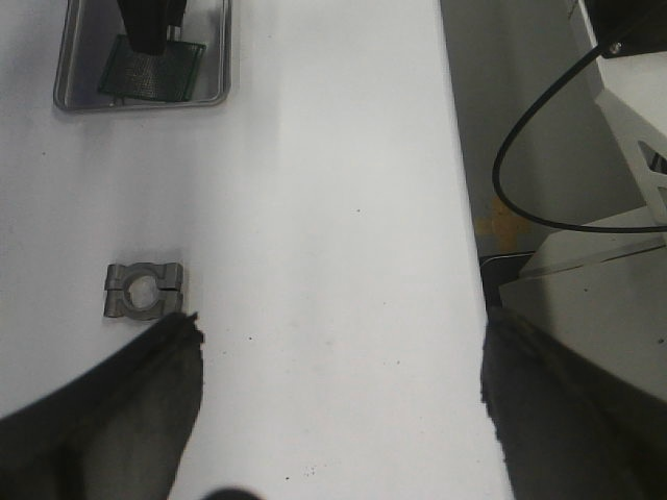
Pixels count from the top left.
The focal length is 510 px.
nearest to cam (pixel <398, 20>|pixel <258, 423>) - Pixel <258, 423>.
closer: pixel <599, 98> or pixel <268, 441> - Pixel <268, 441>.
sensor-to-pixel <384, 396> distance - 34.0 cm.
pixel <338, 250> distance to camera - 37.4 cm.
pixel <599, 98> distance from pixel <459, 302> - 20.3 cm.
pixel <338, 250> → pixel <384, 396> length - 10.5 cm.
